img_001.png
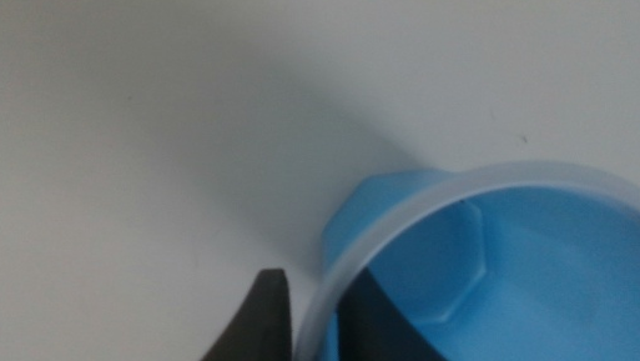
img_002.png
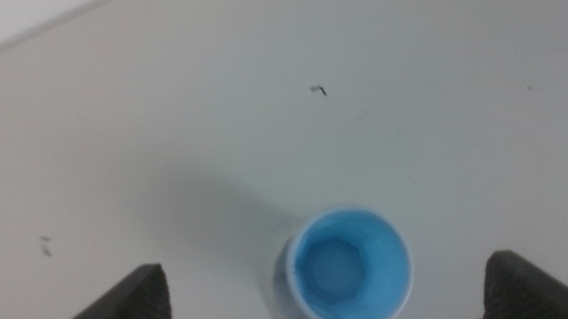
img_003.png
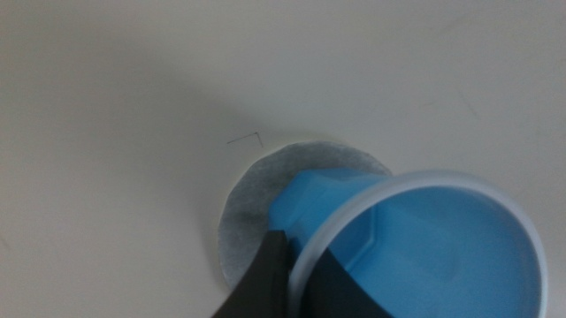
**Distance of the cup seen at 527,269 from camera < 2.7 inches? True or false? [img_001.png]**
False.

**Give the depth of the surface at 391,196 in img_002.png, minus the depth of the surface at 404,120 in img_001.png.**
9.1 inches.

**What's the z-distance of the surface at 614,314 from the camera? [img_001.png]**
Roughly 6.3 inches.

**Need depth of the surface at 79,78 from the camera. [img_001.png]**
Roughly 5.8 inches.

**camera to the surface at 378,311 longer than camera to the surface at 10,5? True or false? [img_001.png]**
False.

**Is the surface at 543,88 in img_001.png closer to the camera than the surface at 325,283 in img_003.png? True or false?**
False.

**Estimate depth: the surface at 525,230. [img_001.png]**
Roughly 6.8 inches.

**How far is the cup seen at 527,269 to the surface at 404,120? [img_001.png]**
Roughly 2.2 inches.

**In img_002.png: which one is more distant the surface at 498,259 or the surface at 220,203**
The surface at 220,203.

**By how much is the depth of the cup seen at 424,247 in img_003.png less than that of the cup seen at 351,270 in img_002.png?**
7.9 inches.

